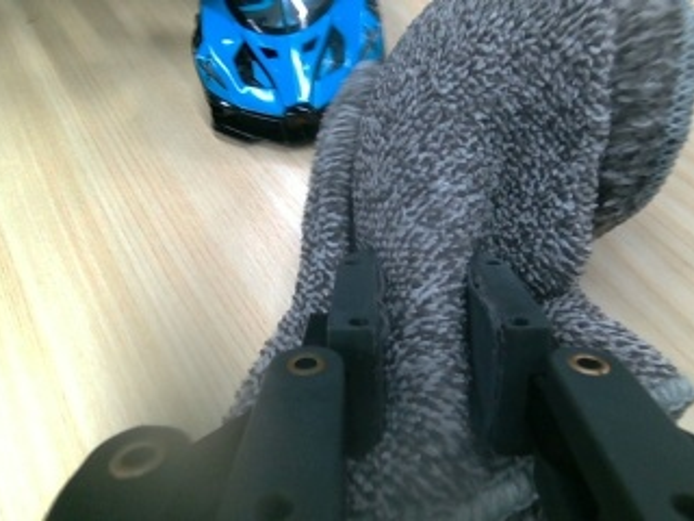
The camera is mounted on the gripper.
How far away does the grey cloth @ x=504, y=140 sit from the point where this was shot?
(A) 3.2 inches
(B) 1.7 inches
(A) 3.2 inches
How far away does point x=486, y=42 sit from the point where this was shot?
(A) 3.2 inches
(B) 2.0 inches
(A) 3.2 inches
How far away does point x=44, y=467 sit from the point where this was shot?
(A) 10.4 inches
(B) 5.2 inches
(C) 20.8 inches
(B) 5.2 inches
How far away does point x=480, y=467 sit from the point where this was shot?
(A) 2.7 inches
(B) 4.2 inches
(A) 2.7 inches
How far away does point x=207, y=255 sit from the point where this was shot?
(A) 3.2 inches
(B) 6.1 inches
(B) 6.1 inches
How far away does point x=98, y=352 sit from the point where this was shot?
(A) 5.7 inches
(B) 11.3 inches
(A) 5.7 inches
